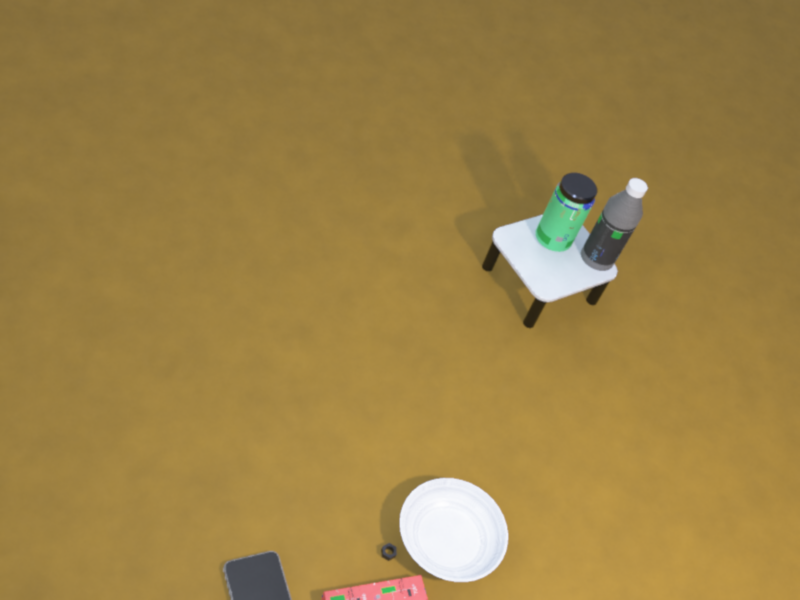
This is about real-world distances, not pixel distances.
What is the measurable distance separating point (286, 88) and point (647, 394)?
89.0 cm

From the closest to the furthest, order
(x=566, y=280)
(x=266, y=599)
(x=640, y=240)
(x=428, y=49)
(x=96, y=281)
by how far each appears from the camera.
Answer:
(x=266, y=599) < (x=96, y=281) < (x=566, y=280) < (x=640, y=240) < (x=428, y=49)

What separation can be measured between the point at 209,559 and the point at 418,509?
295 millimetres

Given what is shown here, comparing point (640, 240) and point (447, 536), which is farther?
point (640, 240)

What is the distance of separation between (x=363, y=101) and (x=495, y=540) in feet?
3.070

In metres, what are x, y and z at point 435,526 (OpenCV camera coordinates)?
(0.050, 0.318, 1.377)

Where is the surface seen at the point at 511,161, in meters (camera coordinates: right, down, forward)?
(0.217, -0.269, 1.907)

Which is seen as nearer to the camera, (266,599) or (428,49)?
(266,599)

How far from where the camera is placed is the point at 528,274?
160.9 cm

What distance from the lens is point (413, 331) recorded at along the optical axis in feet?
5.222

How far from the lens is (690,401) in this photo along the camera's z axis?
5.337ft

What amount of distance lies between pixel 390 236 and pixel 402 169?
17.5cm

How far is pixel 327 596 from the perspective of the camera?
1262mm

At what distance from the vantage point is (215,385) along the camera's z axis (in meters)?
1.447

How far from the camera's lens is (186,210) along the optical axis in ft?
5.405

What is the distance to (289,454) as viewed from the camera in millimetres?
1403

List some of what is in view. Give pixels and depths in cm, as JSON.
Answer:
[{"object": "bowl", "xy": [453, 530], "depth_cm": 138.0}, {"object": "bottle", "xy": [614, 227], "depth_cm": 157.3}]

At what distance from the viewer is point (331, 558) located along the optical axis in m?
1.319
